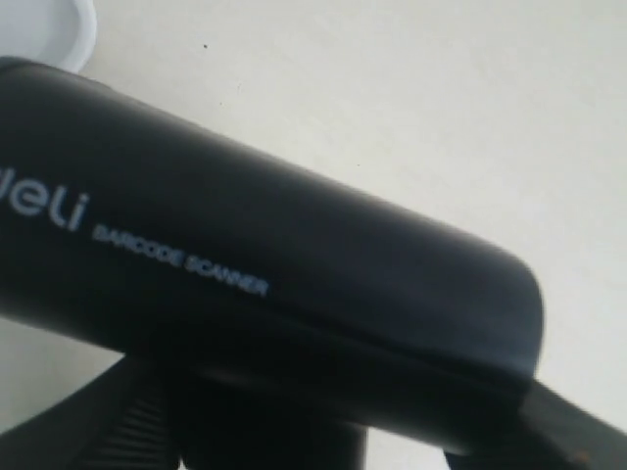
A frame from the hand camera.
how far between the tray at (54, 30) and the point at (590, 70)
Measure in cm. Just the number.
27.2
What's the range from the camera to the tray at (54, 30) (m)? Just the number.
0.202
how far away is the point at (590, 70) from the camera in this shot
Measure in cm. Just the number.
27.4
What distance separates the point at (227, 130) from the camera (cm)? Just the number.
21.6
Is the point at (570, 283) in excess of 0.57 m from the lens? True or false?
false
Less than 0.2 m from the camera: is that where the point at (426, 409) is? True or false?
true
